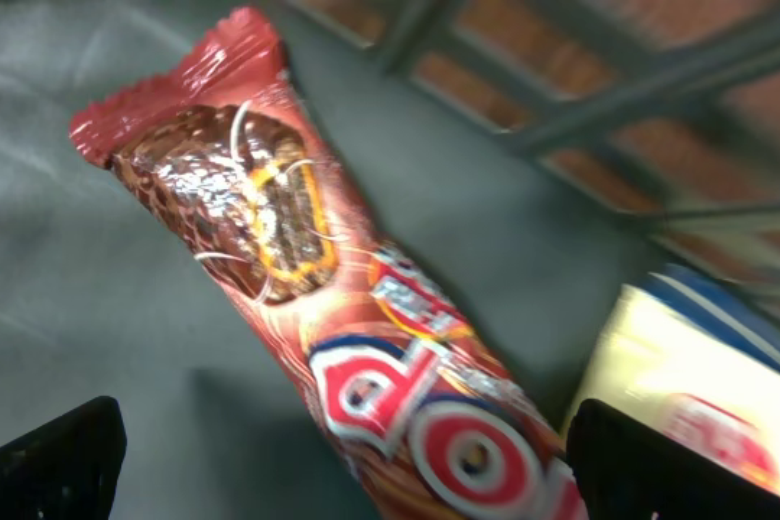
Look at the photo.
depth to the snack bag at column 202, row 136: 12 cm
jaw alignment to the snack bag at column 202, row 136: left 3 cm, up 5 cm
